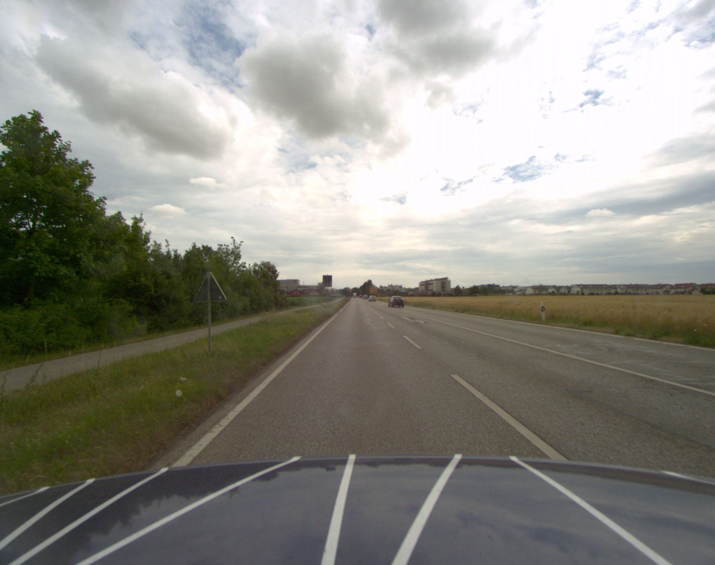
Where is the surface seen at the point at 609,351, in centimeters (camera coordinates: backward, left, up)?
(-838, -674, -186)

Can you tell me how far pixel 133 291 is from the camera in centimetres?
1578

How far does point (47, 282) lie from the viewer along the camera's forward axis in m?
11.6

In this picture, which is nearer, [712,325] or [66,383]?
[66,383]

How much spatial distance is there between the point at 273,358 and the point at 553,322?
13648mm

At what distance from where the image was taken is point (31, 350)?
918cm

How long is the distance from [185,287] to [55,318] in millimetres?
7968

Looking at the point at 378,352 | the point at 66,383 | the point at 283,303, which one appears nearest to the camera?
the point at 66,383

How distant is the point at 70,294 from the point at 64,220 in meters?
3.27

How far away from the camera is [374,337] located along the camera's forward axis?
1230 cm

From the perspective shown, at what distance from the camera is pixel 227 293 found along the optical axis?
24.0 m

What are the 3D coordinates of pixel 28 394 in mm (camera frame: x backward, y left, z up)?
(-5400, 5890, -2012)

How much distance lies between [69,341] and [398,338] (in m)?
11.4

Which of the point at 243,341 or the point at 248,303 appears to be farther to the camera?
the point at 248,303

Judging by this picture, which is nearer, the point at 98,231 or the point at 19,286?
the point at 19,286

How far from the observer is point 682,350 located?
8213 mm

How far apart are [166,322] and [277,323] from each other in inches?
215

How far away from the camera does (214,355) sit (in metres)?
7.85

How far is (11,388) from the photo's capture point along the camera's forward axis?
20.1ft

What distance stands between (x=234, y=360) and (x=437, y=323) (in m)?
12.8

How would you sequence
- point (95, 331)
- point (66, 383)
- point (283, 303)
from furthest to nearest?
point (283, 303)
point (95, 331)
point (66, 383)

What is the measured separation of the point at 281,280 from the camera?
4427 centimetres

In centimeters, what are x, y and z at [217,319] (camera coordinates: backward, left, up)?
(-2170, 983, -267)
